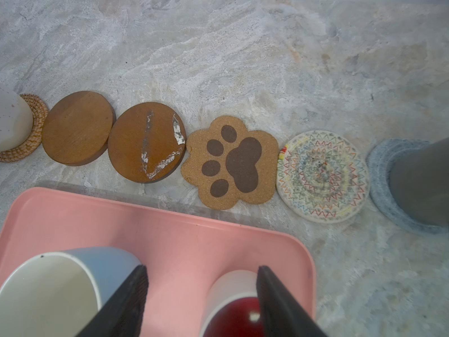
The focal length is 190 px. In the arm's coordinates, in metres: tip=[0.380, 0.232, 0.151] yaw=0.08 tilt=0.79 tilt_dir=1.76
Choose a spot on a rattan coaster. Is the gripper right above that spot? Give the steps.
Rattan coaster: pixel (38, 122)
Where the gripper would land: (216, 253)
Gap right in the image ~ -0.274 m
Gap up in the image ~ 0.170 m
Image right, in the arm's axes = (cos(yaw), sin(yaw)) = (cos(0.08), sin(0.08)) = (0.997, 0.080)
Image up, in the arm's axes = (-sin(yaw), cos(yaw)) = (-0.080, 0.997)
Move = gap right * image right + gap up * image up = -0.274 * (0.997, 0.080) + 0.170 * (-0.080, 0.997) = (-0.287, 0.148) m
Goal = tip + move = (0.380, 0.232) + (-0.287, 0.148) = (0.093, 0.380) m
Distance to move = sqrt((-0.287)**2 + 0.148**2) = 0.323 m
Lined up (within 0.02 m)? 0.323 >= 0.02, so no
